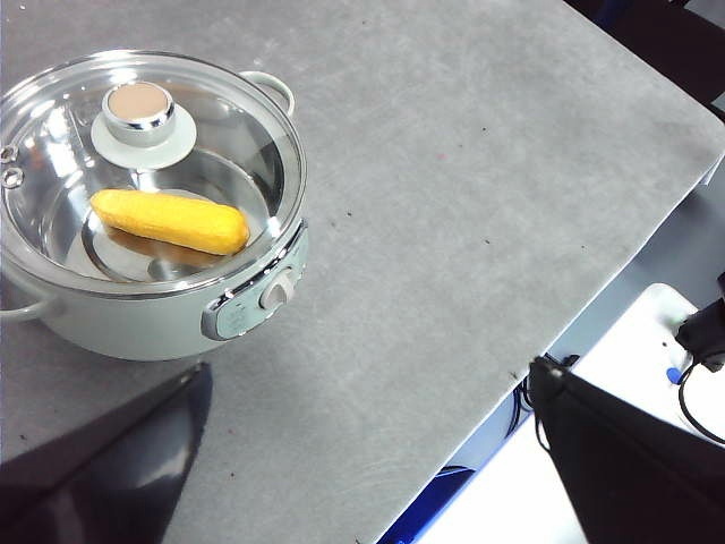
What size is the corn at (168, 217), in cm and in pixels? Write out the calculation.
Actual size ~ 13.2 cm
Opposite edges: (90, 201), (248, 235)
Size in pixels = sqrt((248 - 90)**2 + (235 - 201)**2) = 162 px
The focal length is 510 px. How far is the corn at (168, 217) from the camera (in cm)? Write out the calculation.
Distance from the camera = focal length * actual size / size in pixels = 510 * 13.2 / 162 = 41.6 cm
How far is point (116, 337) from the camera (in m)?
0.387
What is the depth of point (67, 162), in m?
0.433
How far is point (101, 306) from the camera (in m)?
0.349
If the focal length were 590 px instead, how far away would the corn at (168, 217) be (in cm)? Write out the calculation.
Distance from the camera = focal length * actual size / size in pixels = 590 * 13.2 / 162 = 48.1 cm
